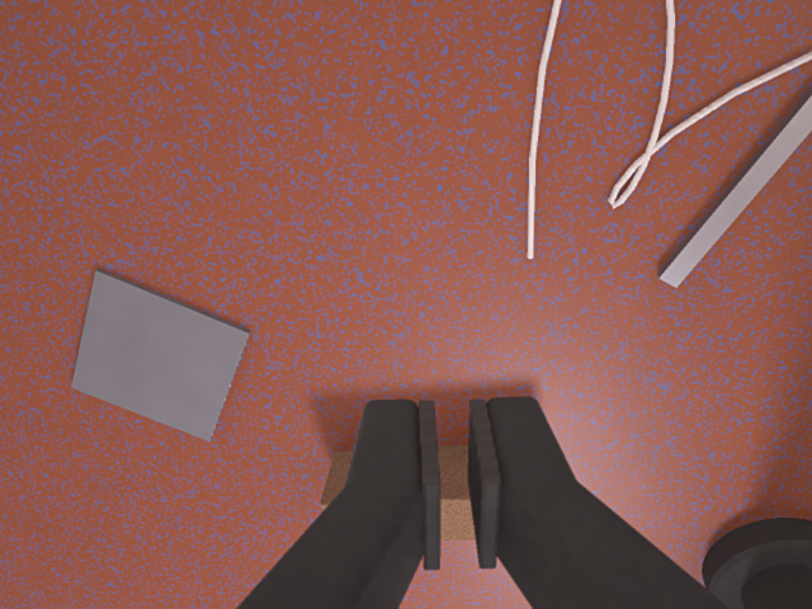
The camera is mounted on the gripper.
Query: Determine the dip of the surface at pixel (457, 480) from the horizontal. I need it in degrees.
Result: 90 degrees
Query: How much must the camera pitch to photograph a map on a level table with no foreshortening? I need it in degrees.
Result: 30 degrees
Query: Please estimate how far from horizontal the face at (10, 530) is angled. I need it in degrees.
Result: 0 degrees
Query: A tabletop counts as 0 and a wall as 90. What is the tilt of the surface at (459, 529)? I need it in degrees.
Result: 0 degrees
